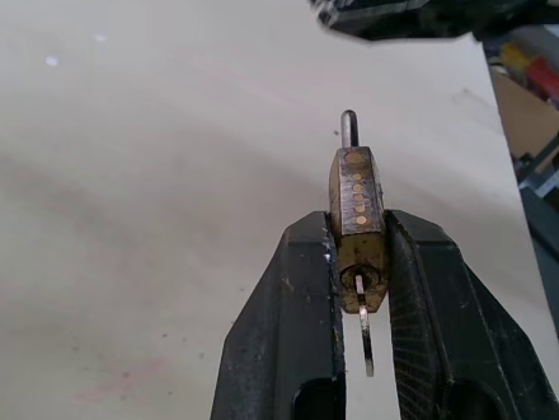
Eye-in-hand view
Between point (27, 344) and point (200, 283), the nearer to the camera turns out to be point (27, 344).
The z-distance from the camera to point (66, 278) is 15.2 centimetres.
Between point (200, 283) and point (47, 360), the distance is 5.3 centimetres.
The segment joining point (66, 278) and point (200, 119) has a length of 10.4 centimetres.
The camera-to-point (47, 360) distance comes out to 13.4 centimetres.
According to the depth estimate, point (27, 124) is 18.1 centimetres from the camera.
